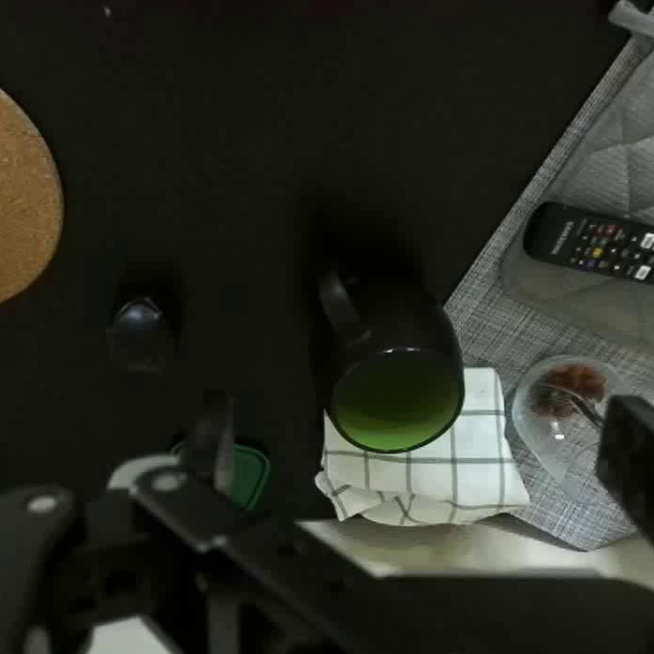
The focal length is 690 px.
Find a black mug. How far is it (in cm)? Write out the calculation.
Location: (393, 382)
Opposite edges: (389, 278), (395, 452)
Size in the image = sqrt((395 - 389)**2 + (452 - 278)**2) = 174 px
Physical size ~ 11.8 cm
Depth = focal length * physical size / size in the image = 690 * 11.8 / 174 = 46.8 cm
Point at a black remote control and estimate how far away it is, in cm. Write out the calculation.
Location: (584, 240)
Opposite edges: (635, 281), (648, 225)
Size in the image = sqrt((648 - 635)**2 + (281 - 225)**2) = 57 px
Physical size ~ 4.0 cm
Depth = focal length * physical size / size in the image = 690 * 4.0 / 57 = 48.4 cm
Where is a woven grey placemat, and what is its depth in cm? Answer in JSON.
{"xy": [509, 334], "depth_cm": 55.0}
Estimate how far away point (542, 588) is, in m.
0.094
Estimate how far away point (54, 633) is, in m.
0.098
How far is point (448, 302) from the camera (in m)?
0.529
